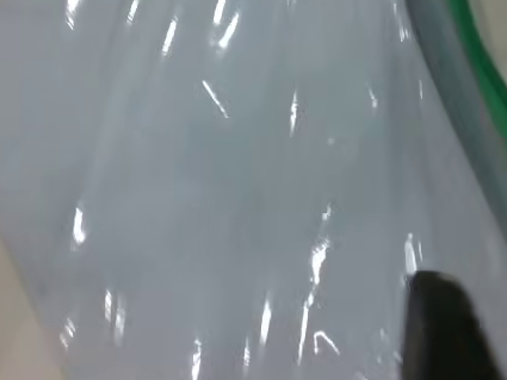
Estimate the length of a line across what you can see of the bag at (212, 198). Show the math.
True size ~ 21.3 cm
Opposite edges: (21, 280), (499, 77)
Size in the image = sqrt((499 - 21)**2 + (280 - 77)**2) = 519 px
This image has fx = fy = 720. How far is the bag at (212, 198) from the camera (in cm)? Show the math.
Distance from the camera = focal length * true size / size in the image = 720 * 21.3 / 519 = 29.5 cm
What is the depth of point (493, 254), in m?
0.24
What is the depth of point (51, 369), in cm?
30.0
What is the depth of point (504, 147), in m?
0.25
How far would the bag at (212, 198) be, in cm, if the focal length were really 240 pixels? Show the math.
Distance from the camera = focal length * true size / size in the image = 240 * 21.3 / 519 = 9.8 cm
